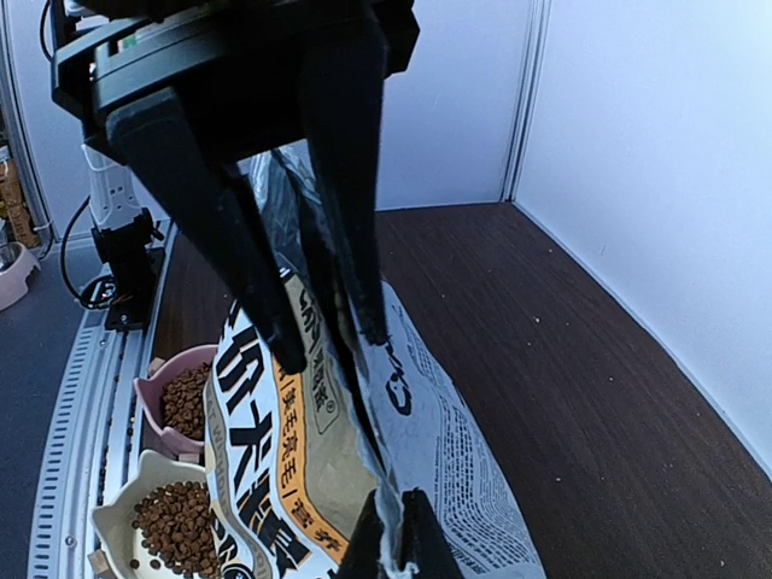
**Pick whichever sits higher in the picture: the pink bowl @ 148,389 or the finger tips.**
The pink bowl @ 148,389

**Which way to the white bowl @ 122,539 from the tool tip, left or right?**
Left

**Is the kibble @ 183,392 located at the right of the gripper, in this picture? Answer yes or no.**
No

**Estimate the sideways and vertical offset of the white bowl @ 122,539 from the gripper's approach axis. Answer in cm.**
22.9 centimetres left, 20.6 centimetres down

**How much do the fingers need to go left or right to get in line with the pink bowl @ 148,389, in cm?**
24.3 centimetres left

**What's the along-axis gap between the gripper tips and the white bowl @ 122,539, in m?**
0.077 metres

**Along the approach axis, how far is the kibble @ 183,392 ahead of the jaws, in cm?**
22.8 centimetres

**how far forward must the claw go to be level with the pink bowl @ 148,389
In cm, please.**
21.4 centimetres

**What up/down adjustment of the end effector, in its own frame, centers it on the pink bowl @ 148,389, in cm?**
14.5 centimetres down

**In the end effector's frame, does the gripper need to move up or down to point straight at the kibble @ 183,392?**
Down

